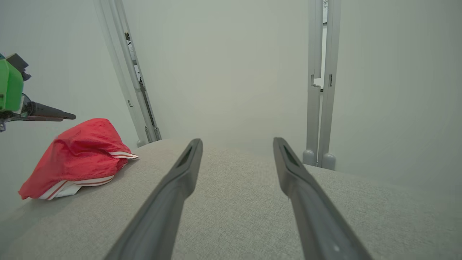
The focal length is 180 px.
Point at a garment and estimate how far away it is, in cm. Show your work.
Location: (79, 152)
Endpoints: (51, 142), (87, 186)
Apparent size = sqrt((87 - 51)^2 + (186 - 142)^2) = 57 px
True size: about 11.9 cm
Depth = focal length * true size / apparent size = 180 * 11.9 / 57 = 37.6 cm
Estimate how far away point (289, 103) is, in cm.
62.6
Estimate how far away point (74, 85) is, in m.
0.720
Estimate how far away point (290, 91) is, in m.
0.609
